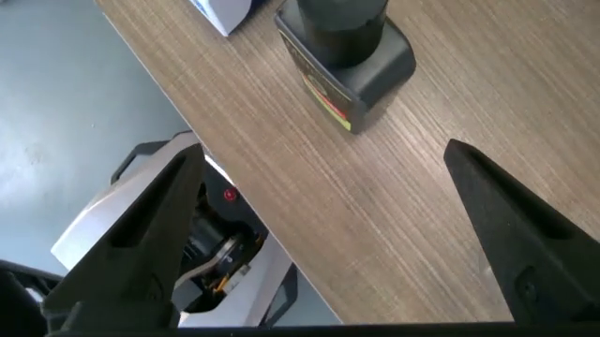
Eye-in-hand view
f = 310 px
[INFO] the surface at <118, 77> depth from viewpoint: 1089 millimetres
[INFO] depth reading for the surface at <439, 258>: 233 millimetres
[INFO] the surface at <314, 118> camera range: 242 millimetres
[INFO] depth at the surface at <406, 229>: 235 millimetres
[INFO] depth of the surface at <251, 182>: 250 millimetres
[INFO] Euclidean the surface at <118, 77>–the surface at <314, 118>: 1109 millimetres
